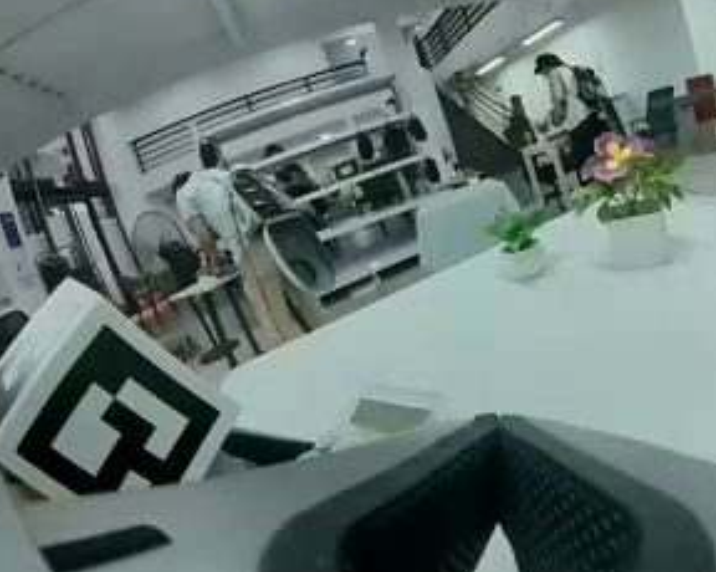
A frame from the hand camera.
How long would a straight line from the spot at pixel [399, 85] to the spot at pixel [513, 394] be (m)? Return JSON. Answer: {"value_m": 4.05}
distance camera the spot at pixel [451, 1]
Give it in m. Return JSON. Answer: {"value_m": 3.56}
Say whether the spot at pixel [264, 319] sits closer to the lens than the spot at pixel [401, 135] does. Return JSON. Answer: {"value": true}
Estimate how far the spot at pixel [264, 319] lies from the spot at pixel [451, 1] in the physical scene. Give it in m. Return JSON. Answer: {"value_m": 3.97}
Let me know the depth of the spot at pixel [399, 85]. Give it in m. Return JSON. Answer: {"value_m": 3.68}
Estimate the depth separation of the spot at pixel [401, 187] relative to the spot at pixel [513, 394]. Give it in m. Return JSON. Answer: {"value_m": 3.58}
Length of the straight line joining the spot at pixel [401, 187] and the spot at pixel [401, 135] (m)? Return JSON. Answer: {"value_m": 0.55}
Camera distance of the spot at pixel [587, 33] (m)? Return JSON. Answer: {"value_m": 3.54}
